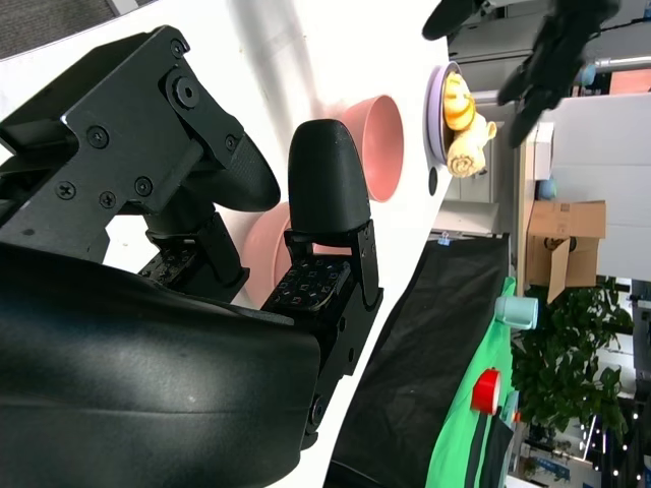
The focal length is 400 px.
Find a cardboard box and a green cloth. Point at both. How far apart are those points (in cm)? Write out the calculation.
Cardboard box: pixel (566, 231), depth ≈ 177.2 cm
Green cloth: pixel (449, 465), depth ≈ 77.5 cm
Gap across the image ≈ 96.1 cm
Depth gap = 177.2 - 77.5 = 99.7 cm
Distance = √(gap across the image² + depth gap²) = √(96.1² + 99.7²) = 138.5 cm
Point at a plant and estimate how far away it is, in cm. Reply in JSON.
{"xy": [554, 356], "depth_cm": 338.0}
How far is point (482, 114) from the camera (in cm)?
162.0
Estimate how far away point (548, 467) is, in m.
4.111
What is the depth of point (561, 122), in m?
1.722
